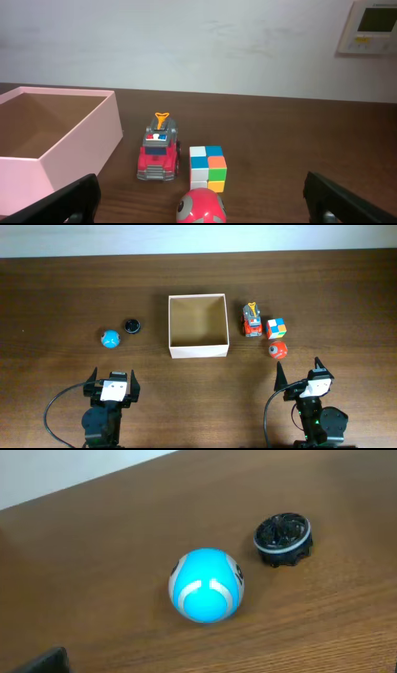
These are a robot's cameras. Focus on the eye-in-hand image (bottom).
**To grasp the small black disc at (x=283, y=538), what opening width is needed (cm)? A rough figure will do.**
roughly 5 centimeters

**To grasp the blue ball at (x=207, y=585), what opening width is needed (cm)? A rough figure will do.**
roughly 6 centimeters

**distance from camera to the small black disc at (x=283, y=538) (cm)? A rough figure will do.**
It's roughly 30 centimeters from the lens.

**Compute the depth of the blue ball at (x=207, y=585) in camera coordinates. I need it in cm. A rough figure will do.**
The blue ball at (x=207, y=585) sits about 25 centimeters away.

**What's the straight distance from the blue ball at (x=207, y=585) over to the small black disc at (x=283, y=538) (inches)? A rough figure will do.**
~4 inches

